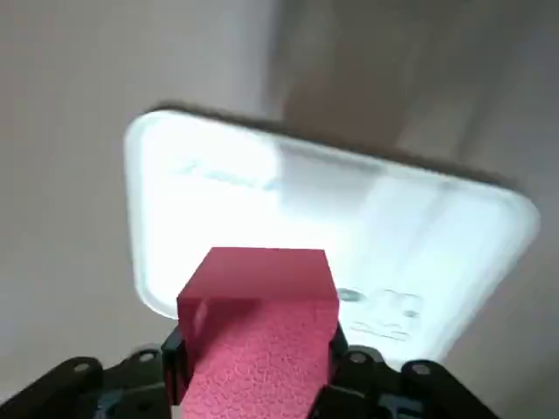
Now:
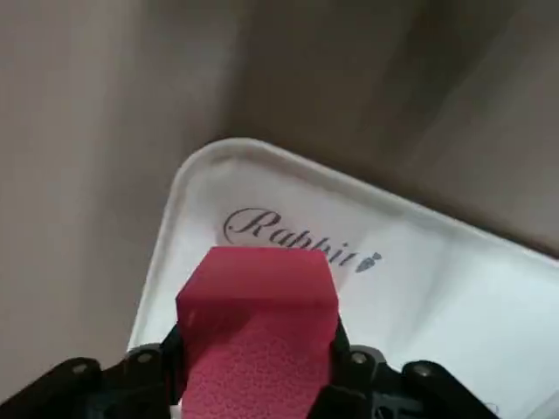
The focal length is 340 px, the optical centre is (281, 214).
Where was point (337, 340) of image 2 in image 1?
on the gripper
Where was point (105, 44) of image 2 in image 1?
[77, 64]
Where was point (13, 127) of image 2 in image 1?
[43, 123]
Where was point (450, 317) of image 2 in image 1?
[354, 224]
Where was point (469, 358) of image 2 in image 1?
[383, 258]
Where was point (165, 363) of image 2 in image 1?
on the gripper
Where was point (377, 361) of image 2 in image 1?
on the gripper
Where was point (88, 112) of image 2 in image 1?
[79, 107]
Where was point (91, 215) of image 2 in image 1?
[96, 173]
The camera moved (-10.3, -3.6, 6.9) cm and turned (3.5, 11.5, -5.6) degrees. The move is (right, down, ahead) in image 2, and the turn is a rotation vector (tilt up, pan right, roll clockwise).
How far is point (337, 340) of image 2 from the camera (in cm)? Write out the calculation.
In image 1: it moves with the camera, so can't triangulate
Depth ≈ 12.1 cm
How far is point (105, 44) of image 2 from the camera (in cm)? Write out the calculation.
In image 1: (77, 64)
Lens distortion: small
Without the rotation = (77, 64) rotated by (-3.5, -11.5, 5.6) degrees = (-4, 43)
Disparity in x = -4 - 105 = -109 px
Pixels from centre = -4 - 281 = -285 px
Depth = (focal length · move right - pixels from centre · move ahead) / disparity = (340 · (-10.3) - (-285) · 6.9) / (-109) = (-3502 - (-1966.5)) / (-109) = -1535.5 / (-109) = 14.1 cm
